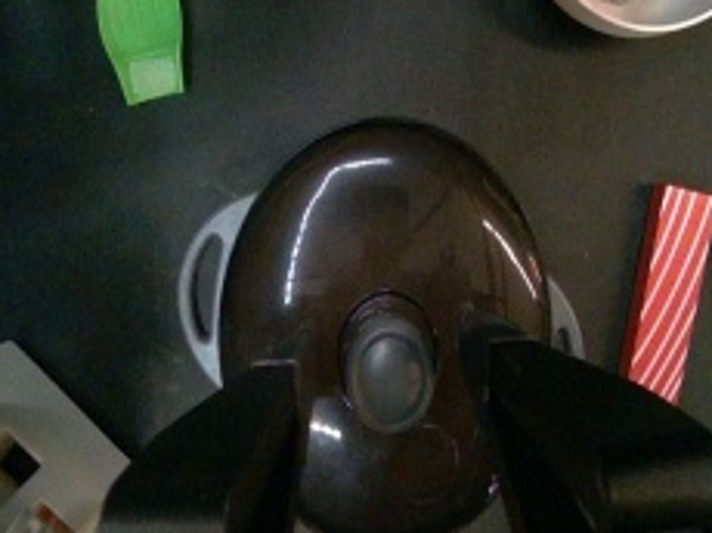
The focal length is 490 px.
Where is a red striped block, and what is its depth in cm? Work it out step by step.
Pixel: (679, 227)
Edge pixels: (637, 286), (698, 299)
Span in the image = √((698 − 637)² + (299 − 286)²) = 62 px
Actual span ≈ 2.8 cm
Distance from the camera = focal length × actual span ÷ span in the image = 490 × 2.8 ÷ 62 = 22.1 cm
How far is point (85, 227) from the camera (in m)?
0.220
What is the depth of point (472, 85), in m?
0.218
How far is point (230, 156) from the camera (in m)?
0.218
